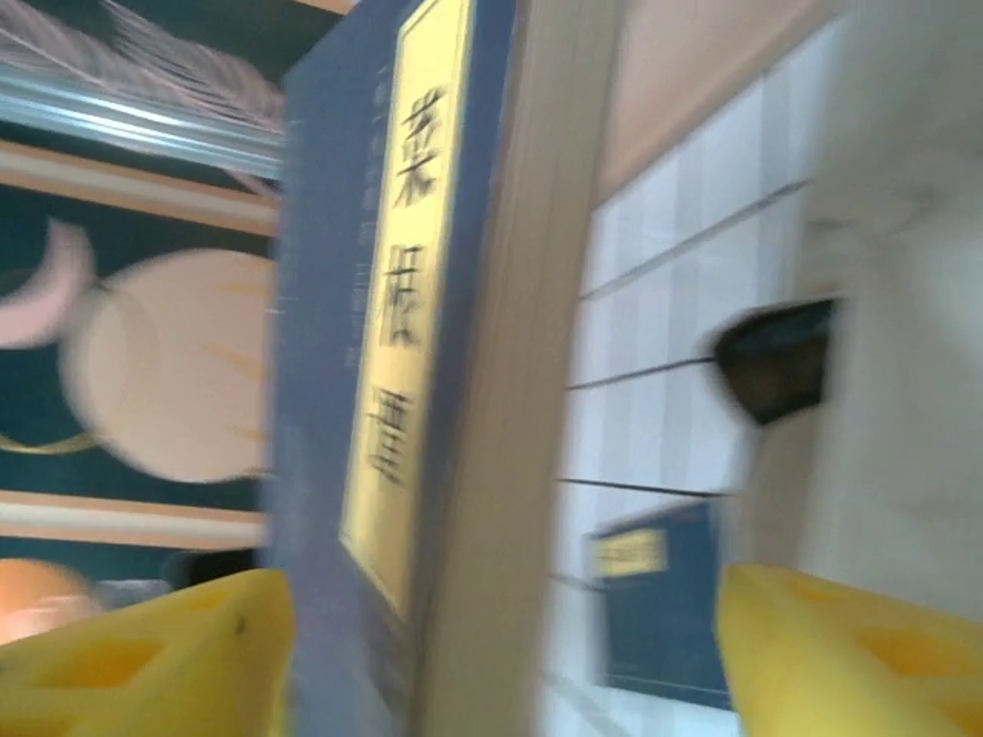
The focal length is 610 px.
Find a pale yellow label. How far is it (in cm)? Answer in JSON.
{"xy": [639, 551], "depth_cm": 47.7}
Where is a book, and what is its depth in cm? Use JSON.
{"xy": [446, 129], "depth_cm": 8.2}
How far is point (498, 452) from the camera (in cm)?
7.4
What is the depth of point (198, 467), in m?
0.64
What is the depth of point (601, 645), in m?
0.53
